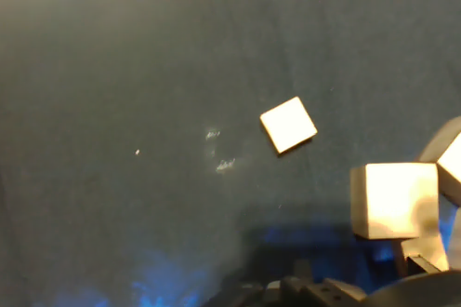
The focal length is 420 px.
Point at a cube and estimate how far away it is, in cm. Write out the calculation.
Location: (394, 189)
Opposite edges: (350, 200), (438, 200)
Size in the image = 438 - 350 = 88 px
Actual size ≈ 6.2 cm
Distance = focal length · actual size / size in the image = 420 · 6.2 / 88 = 29.6 cm
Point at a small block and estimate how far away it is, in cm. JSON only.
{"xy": [425, 246], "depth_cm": 30.2}
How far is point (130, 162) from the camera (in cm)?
31.3
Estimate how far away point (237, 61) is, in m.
0.324
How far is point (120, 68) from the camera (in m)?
0.316
